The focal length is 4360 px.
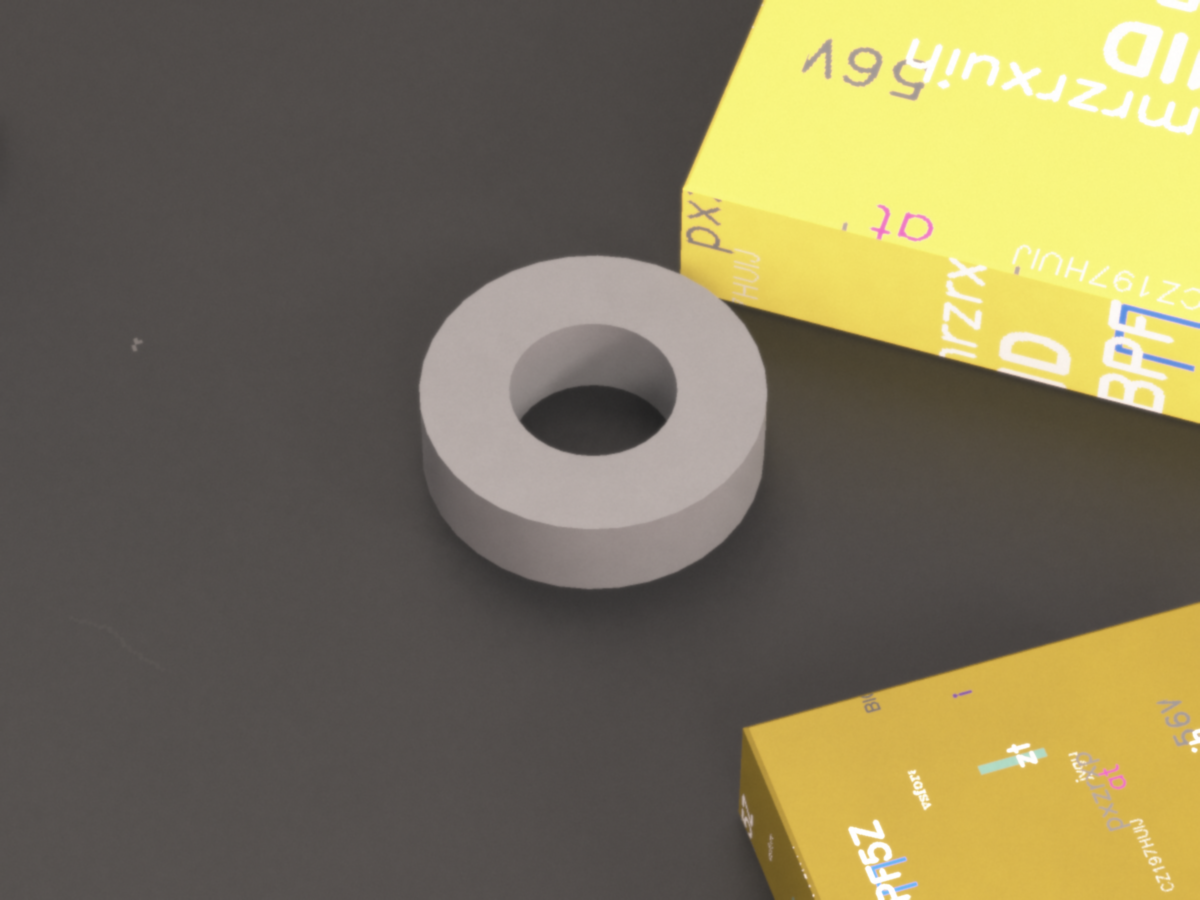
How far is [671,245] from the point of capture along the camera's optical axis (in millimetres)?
875

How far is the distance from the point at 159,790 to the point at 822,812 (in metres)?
0.125

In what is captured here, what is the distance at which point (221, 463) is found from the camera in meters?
0.842

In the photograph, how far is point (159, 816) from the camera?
793 mm

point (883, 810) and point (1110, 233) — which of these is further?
point (1110, 233)

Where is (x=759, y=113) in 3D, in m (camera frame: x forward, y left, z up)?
(0.855, -0.031, 0.066)

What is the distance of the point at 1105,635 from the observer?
78.2 centimetres

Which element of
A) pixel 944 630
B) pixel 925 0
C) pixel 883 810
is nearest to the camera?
pixel 883 810

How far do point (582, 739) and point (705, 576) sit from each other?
0.143ft

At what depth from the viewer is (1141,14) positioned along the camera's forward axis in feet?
2.857

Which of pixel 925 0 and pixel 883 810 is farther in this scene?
pixel 925 0

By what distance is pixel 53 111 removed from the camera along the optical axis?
2.942 ft

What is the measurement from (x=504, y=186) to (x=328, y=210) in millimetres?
36

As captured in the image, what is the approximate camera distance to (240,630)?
2.683ft

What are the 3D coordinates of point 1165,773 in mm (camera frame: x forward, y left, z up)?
(764, -99, -57)

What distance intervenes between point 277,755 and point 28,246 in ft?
0.439

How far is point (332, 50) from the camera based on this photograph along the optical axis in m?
0.907

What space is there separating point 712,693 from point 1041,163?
0.412 ft

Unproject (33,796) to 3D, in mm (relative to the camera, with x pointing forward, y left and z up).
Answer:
(795, 103, -63)

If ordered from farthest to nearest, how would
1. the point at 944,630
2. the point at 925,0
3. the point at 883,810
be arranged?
the point at 925,0, the point at 944,630, the point at 883,810

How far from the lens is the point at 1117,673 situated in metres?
0.777

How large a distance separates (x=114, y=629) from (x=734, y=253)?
0.142 metres

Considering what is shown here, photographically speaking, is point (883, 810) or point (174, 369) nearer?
point (883, 810)
